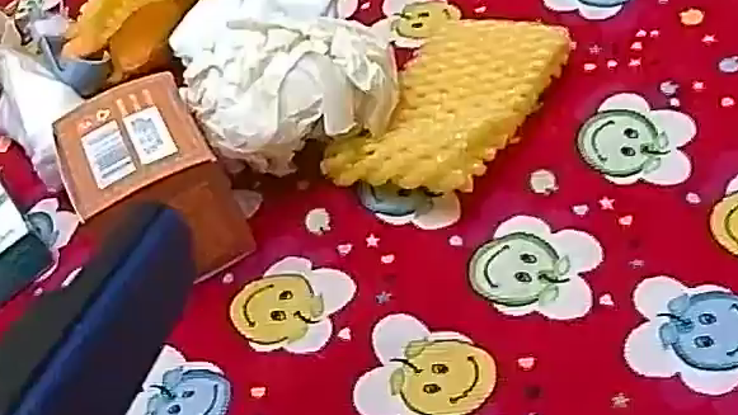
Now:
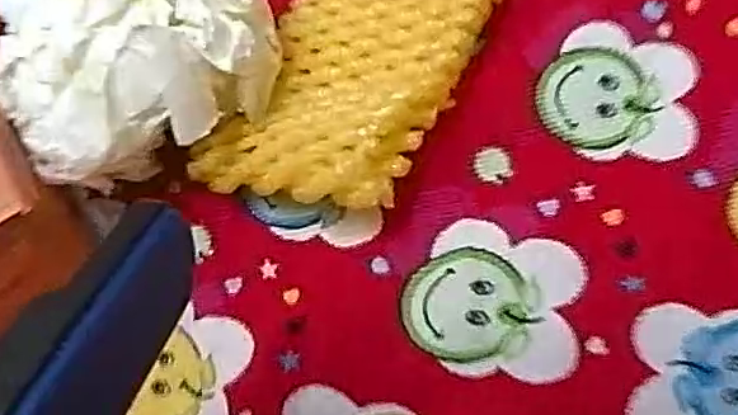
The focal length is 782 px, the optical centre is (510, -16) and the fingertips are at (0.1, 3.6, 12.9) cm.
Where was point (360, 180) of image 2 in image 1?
[453, 168]
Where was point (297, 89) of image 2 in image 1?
[407, 118]
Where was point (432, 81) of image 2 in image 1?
[507, 115]
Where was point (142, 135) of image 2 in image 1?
[298, 129]
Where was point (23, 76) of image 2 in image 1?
[213, 79]
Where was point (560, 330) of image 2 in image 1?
[581, 288]
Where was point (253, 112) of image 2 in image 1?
[375, 129]
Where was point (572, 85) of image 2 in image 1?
[604, 133]
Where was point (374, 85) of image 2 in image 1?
[465, 115]
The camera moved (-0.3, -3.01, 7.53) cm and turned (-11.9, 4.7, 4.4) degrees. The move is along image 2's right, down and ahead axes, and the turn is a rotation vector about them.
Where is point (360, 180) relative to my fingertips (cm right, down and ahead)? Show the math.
In image 1: (453, 168)
Lens distortion: small
With the camera's turn undone = (453, 168) rotated by (11.9, -4.7, -4.4) degrees = (398, 9)
Shift in y = 9 - 180 = -171 px
Pixels from centre = 9 - (-16) = 25 px
Depth = (focal length · move down - pixels from centre · move ahead) / shift = (782 · (-3.01) - 25 · 7.53) / (-171) = (-2353.82 - 188.25) / (-171) = -2542.07 / (-171) = 14.9 cm
Right of the camera ≈ -3.0 cm
Down from the camera ≈ 3.9 cm
Offset = (right, down, depth) - fingertips = (-3.0, 3.9, 14.9) - (0.1, 3.6, 12.9) = (-3.1, 0.3, 2.0) cm
If I closed now, would that point be between the fingertips? no
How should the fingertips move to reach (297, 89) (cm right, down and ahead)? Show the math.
In image 1: (407, 118)
Lens distortion: small
With the camera's turn undone = (407, 118) rotated by (11.9, -4.7, -4.4) degrees = (347, -35)
Shift in y = -35 - 89 = -124 px
Pixels from centre = -35 - (-16) = -19 px
Depth = (focal length · move down - pixels from centre · move ahead) / shift = (782 · (-3.01) - (-19) · 7.53) / (-124) = (-2353.82 - (-143.07)) / (-124) = -2210.75 / (-124) = 17.8 cm
Right of the camera ≈ -5.0 cm
Down from the camera ≈ 2.5 cm
Offset = (right, down, depth) - fingertips = (-5.0, 2.5, 17.8) - (0.1, 3.6, 12.9) = (-5.1, -1.1, 4.9) cm
If I closed now, would that point be between the fingertips? no
